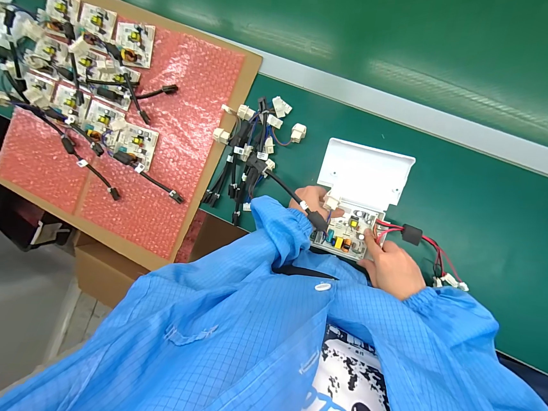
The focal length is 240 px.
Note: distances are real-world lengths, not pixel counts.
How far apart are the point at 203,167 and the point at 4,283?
1.38 meters

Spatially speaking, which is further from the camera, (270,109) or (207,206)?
(207,206)

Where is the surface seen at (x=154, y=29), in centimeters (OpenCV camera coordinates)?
(-25.4, -37.2, 51.8)

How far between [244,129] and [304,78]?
0.15 meters

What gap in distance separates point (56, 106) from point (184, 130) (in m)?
0.33

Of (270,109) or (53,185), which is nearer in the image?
(270,109)

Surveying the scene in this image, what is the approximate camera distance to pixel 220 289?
0.26 metres

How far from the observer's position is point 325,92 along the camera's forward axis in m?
0.46

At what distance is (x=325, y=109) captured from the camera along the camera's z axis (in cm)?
45.6

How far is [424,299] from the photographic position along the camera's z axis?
1.024 feet

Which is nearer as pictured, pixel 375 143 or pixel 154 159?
pixel 375 143

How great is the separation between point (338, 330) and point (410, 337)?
3.10 inches

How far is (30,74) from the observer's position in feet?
1.88

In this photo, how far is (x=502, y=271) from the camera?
423 millimetres

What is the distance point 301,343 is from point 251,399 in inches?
2.01

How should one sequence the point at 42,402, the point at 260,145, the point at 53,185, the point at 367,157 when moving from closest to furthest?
the point at 42,402, the point at 367,157, the point at 260,145, the point at 53,185

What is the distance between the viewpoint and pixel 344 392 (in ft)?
0.57

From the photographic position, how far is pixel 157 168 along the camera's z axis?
20.51 inches

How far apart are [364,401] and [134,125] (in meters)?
0.58

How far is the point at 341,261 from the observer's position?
0.41 meters

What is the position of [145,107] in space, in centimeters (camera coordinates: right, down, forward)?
(-27.5, -21.0, 52.4)

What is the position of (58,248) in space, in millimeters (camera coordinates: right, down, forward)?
(-1187, 237, 1343)

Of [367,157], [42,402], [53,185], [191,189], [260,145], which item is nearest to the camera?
[42,402]
